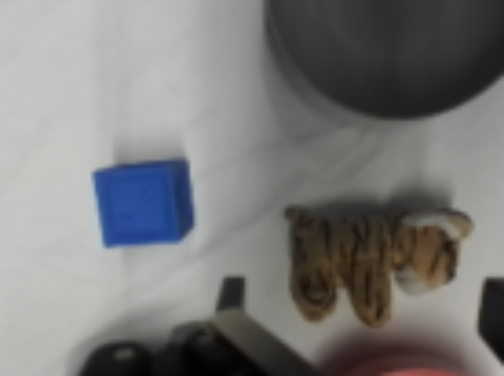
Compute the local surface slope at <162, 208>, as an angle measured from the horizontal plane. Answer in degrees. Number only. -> 2
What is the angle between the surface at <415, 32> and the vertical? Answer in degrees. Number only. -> 87
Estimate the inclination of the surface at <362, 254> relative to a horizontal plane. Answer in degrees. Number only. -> 36
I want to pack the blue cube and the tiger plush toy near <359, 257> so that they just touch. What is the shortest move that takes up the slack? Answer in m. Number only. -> 0.071
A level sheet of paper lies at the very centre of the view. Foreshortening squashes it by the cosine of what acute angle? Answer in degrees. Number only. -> 8
